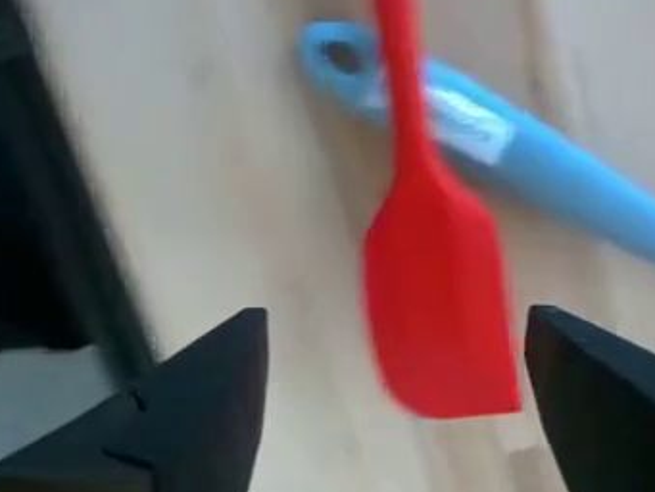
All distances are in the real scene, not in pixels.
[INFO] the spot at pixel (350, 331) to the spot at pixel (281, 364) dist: 25 mm
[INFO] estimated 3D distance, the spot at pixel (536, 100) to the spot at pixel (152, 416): 143 mm
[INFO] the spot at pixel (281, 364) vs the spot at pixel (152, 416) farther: the spot at pixel (281, 364)
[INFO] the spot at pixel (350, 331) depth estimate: 196 mm
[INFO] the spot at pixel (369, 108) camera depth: 169 mm
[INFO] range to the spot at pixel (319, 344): 198 mm
